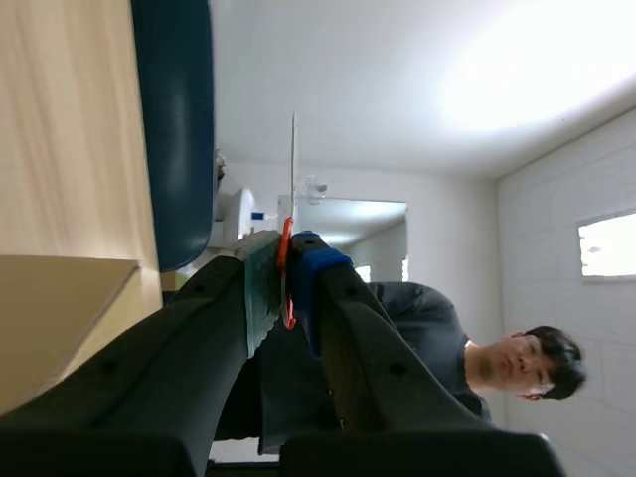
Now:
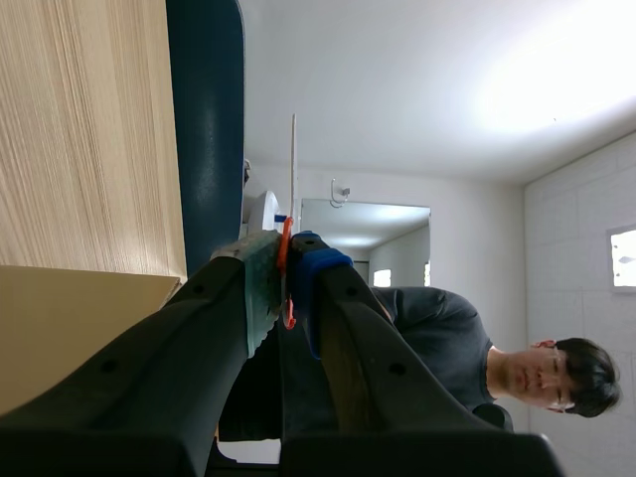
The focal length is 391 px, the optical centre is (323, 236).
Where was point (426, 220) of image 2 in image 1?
[403, 215]
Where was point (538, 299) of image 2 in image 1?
[512, 291]
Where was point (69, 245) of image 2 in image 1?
[21, 233]
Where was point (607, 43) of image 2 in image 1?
[572, 39]
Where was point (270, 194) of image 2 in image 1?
[247, 191]
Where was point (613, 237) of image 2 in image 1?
[581, 228]
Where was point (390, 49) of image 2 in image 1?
[363, 44]
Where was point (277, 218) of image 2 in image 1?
[254, 215]
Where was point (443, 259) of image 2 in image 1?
[422, 255]
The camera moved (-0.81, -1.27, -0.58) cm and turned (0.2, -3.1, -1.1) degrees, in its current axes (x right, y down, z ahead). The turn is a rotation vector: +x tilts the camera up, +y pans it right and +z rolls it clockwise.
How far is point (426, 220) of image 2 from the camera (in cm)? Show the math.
Same point in image 1: (403, 215)
Lens distortion: small
Corrected for the turn = (403, 215) rotated by (-0.2, 3.1, 1.1) degrees = (426, 218)
Parallax in y = 218 - 220 = -2 px, too small to triangulate
Depth ~ 294.9 cm
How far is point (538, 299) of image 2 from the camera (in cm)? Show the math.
Same point in image 1: (512, 291)
Lens distortion: small
Corrected for the turn = (512, 291) rotated by (-0.2, 3.1, 1.1) degrees = (538, 298)
Parallax in y = 298 - 299 = -1 px, too small to triangulate
Depth ~ 266.8 cm
